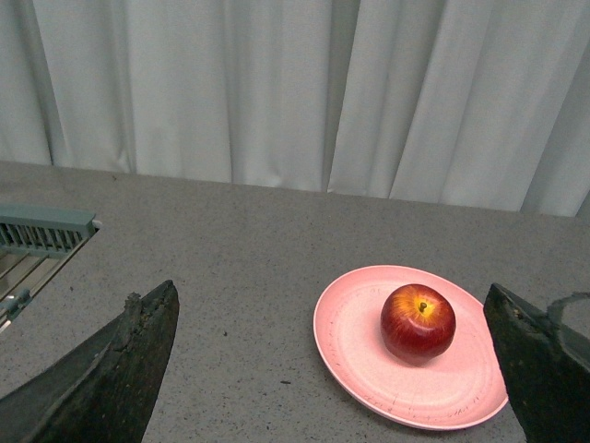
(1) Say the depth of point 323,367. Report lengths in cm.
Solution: 40.6 cm.
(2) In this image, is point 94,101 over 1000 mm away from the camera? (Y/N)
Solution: N.
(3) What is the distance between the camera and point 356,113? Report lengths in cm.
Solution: 65.1 cm.
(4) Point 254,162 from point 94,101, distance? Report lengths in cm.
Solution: 33.1 cm.
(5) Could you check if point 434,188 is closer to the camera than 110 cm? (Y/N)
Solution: Y.
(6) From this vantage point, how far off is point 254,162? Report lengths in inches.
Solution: 29.4 in.
